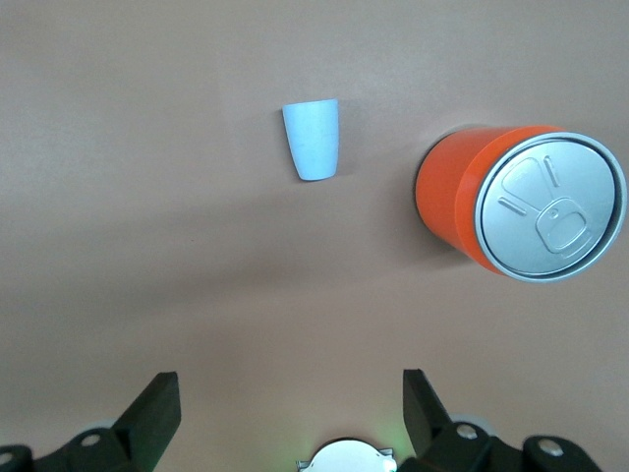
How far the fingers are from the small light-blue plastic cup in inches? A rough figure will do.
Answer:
16 in
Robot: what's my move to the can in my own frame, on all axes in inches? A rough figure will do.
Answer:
right by 9 in, up by 3 in, forward by 9 in
